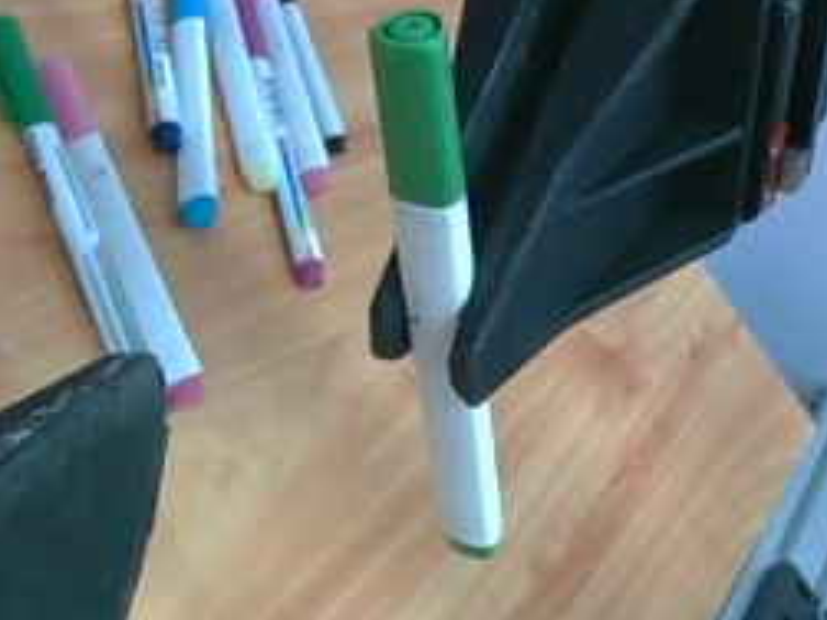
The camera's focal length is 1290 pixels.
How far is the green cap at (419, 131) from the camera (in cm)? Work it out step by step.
Real span: about 3.1 cm
Edges: (404, 15), (429, 205)
Apparent span = sqrt((429 - 404)^2 + (205 - 15)^2) = 192 px
Depth = focal length * real span / apparent span = 1290 * 3.1 / 192 = 20.8 cm
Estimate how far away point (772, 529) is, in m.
0.64
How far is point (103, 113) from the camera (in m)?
0.43
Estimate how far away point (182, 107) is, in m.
0.45
